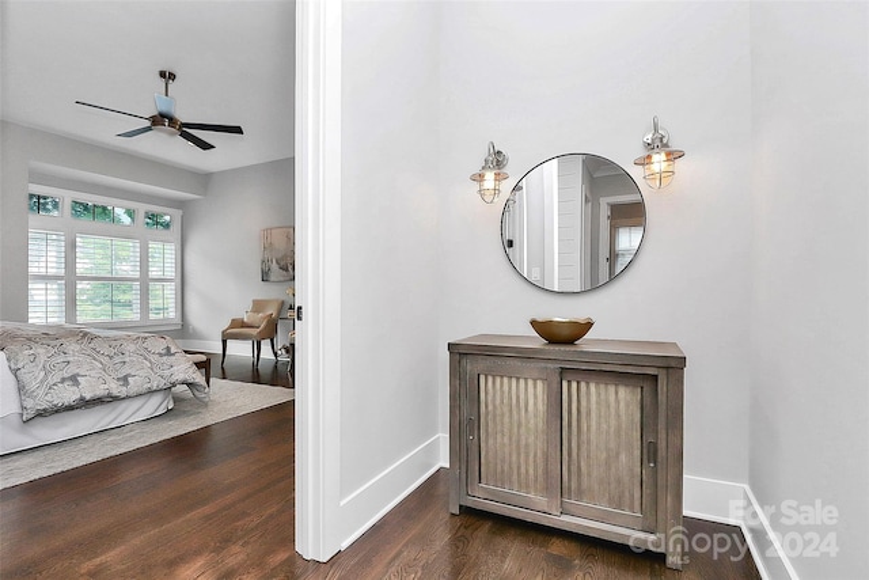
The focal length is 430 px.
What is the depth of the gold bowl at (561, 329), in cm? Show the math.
Edges: (529, 323), (594, 323)
Actual span ≈ 26.8 cm
Span in the image = 594 - 529 = 65 px
Distance from the camera = focal length × actual span / span in the image = 430 × 26.8 / 65 = 177.3 cm
